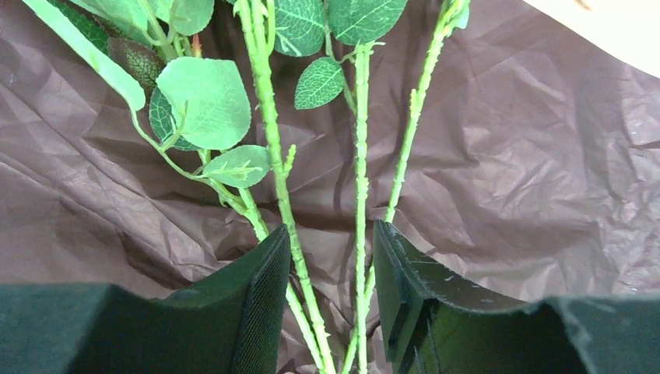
**What's nearer the camera in this picture, the point at <454, 227> or the point at <413, 62>?**
point at <413, 62>

**What's nearer the camera in this picture, the point at <435, 68> or the point at <177, 258>?**
point at <177, 258>

**What's nearer the camera in this picture, the point at <162, 65> or the point at <556, 22>?**
point at <162, 65>

**depth from camera for the point at <156, 261>
[centimeters] Just the number.**
16.7

